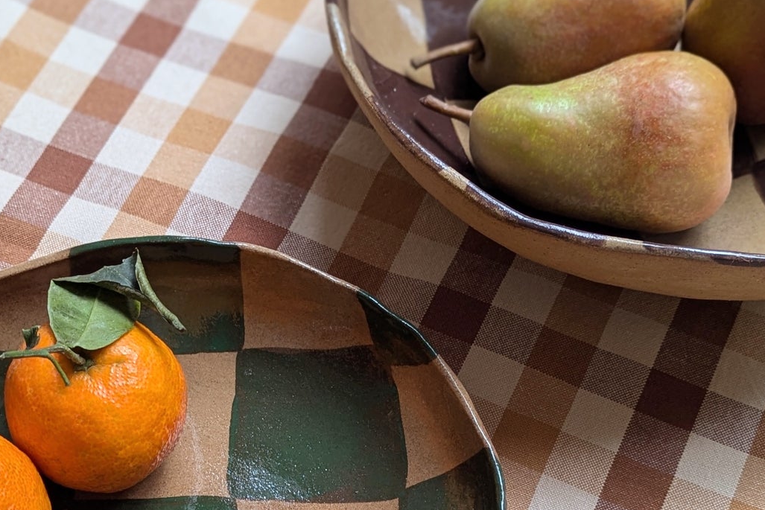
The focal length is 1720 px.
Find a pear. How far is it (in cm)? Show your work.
Position in the image: (611, 141)
Opposite edges: (424, 103), (731, 138)
Apparent size = sqrt((731 - 424)^2 + (138 - 103)^2) = 309 px
Actual size: about 10.3 cm
Distance from the camera = focal length * actual size / apparent size = 1720 * 10.3 / 309 = 57.3 cm
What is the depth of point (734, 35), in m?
0.602
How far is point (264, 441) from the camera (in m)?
0.568
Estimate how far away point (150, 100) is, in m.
0.664
